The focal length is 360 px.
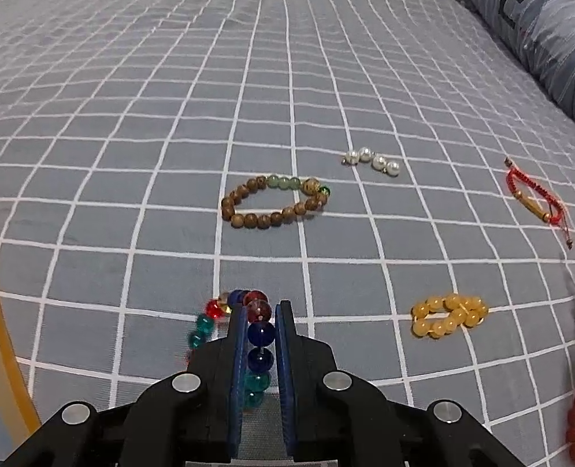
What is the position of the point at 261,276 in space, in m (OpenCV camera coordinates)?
(-0.014, 0.024, 0.198)

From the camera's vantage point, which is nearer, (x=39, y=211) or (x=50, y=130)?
(x=39, y=211)

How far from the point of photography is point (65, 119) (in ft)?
0.878

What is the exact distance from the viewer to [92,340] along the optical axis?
0.158m

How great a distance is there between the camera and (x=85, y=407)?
0.060m

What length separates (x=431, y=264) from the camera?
0.729ft

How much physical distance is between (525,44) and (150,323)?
88.3 cm

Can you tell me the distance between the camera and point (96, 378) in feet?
0.482

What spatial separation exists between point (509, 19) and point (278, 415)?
923 mm

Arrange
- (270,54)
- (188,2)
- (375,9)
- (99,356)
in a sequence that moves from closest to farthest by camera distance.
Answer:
(99,356)
(270,54)
(188,2)
(375,9)

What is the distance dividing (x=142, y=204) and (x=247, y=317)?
0.452 ft

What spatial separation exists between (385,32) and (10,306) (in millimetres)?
679

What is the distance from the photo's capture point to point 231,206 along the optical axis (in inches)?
8.64

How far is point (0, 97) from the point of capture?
288mm

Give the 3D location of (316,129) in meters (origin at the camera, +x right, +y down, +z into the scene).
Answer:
(0.027, -0.091, 0.303)

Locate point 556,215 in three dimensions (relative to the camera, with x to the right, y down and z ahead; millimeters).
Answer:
(274, -18, 284)

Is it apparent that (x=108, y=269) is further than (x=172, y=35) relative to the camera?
No

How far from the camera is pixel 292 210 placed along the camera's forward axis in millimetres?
223

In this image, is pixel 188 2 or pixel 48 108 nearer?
pixel 48 108

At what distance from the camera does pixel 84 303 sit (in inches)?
6.62

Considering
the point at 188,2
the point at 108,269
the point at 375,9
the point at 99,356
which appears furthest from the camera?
the point at 375,9

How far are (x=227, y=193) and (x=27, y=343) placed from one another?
0.159 meters

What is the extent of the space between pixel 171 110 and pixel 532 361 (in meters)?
0.350
